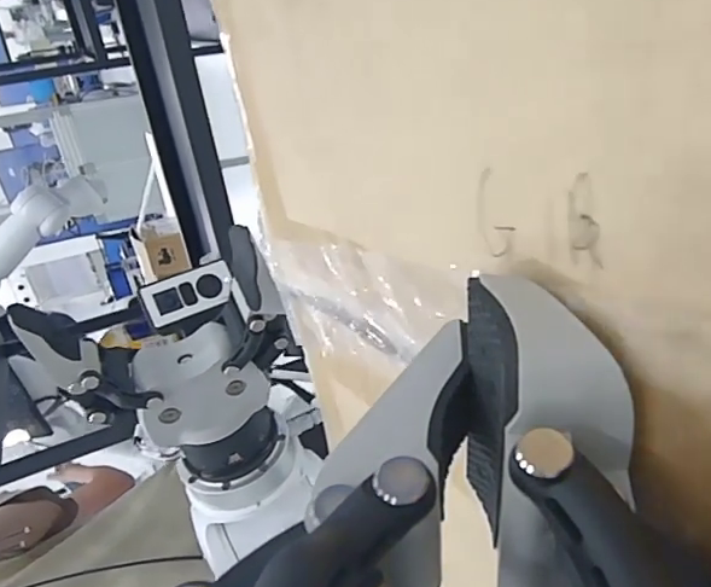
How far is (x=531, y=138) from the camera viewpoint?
0.322 feet

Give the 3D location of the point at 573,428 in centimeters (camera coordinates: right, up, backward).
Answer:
(3.3, -2.2, -8.7)

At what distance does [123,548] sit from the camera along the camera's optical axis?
3.178 feet

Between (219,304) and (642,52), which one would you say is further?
(219,304)

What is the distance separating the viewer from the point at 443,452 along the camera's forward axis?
98mm

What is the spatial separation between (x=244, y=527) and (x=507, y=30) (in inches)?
16.31

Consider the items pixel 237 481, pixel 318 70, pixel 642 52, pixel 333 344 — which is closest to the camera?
pixel 642 52

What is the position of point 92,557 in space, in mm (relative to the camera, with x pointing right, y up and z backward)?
(-389, -400, -973)

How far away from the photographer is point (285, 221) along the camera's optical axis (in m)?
0.236

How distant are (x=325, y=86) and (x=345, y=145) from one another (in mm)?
18

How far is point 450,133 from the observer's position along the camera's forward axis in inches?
4.73

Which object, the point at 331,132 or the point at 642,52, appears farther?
the point at 331,132

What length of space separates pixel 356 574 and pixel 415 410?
0.095ft

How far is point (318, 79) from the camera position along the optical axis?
0.562 ft

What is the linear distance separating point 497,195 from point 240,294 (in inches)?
10.59

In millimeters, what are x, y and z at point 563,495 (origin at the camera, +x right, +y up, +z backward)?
(28, -29, -76)

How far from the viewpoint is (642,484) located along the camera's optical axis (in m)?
0.098

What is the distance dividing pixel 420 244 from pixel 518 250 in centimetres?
3.9

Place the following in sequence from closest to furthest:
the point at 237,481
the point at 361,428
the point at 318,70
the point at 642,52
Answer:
the point at 642,52
the point at 361,428
the point at 318,70
the point at 237,481

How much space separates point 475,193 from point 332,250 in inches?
3.45

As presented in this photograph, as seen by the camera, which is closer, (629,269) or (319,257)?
(629,269)

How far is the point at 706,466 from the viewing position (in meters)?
0.082

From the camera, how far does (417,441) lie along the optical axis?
9.4cm
